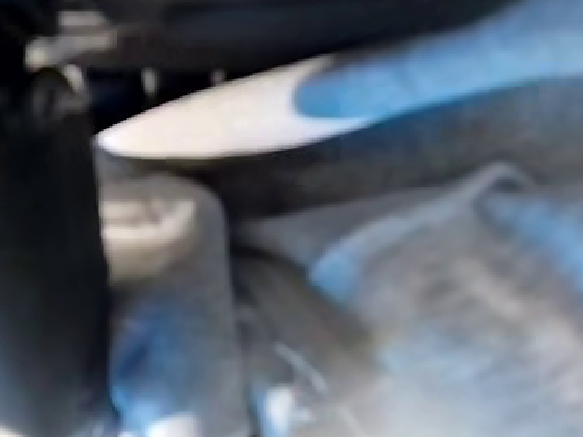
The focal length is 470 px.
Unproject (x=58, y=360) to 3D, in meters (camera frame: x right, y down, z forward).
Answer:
(-0.037, 0.023, 0.074)

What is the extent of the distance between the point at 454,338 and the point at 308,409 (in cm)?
2.9

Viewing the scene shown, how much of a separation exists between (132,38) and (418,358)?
0.073 meters

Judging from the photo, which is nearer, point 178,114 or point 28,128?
point 28,128

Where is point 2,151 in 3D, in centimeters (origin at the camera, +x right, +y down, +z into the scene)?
(-3.8, -0.9, 5.7)

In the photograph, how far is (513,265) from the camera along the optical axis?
0.088 metres

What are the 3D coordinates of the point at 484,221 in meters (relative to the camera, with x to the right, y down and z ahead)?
(0.034, 0.000, 0.088)

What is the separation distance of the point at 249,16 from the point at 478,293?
0.202 feet

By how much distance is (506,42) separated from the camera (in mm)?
73

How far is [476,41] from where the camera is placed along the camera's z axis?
74 millimetres

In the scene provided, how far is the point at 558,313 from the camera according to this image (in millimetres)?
88

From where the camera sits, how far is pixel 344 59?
7.8cm

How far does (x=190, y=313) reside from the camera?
8.3 centimetres

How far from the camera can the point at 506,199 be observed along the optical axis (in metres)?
0.086

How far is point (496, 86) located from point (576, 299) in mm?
39

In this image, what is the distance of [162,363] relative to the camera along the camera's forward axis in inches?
3.20

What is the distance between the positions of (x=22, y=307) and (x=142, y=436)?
33 mm

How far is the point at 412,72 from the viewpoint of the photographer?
3.05 inches

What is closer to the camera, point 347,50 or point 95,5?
point 95,5

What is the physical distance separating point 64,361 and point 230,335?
28 millimetres
